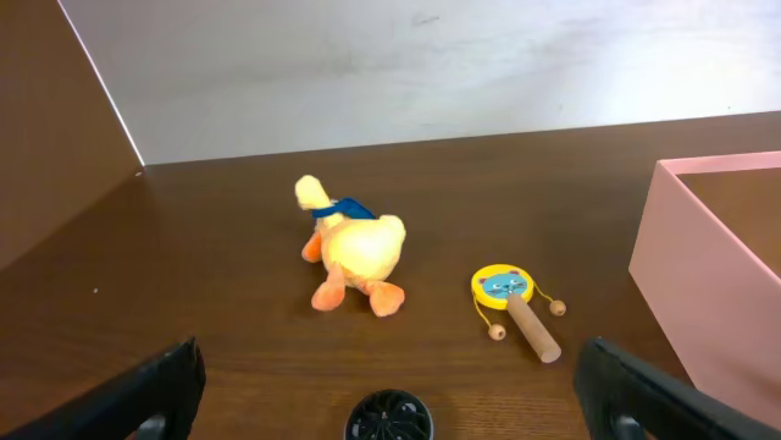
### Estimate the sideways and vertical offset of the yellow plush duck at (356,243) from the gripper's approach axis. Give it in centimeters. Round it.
Left: 3cm, down: 9cm

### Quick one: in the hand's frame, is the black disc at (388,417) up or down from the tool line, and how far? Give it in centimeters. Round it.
Down: 14cm

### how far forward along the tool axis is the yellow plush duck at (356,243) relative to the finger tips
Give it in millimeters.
222mm

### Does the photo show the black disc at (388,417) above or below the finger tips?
Below

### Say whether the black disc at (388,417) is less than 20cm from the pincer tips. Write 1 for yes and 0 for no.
1

